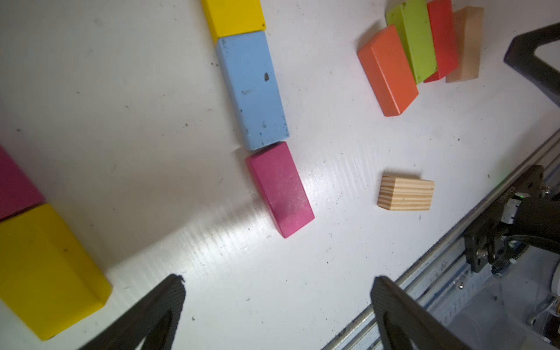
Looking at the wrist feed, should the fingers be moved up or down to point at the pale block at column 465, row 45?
up
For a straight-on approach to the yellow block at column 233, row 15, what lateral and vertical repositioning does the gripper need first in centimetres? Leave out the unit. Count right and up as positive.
-2.5, +11.2
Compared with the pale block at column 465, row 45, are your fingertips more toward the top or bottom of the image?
bottom
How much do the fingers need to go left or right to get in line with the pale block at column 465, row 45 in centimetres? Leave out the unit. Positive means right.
+17.6
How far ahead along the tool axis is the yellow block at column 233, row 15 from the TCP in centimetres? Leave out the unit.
6.9
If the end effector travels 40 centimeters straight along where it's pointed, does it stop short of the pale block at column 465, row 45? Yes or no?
no
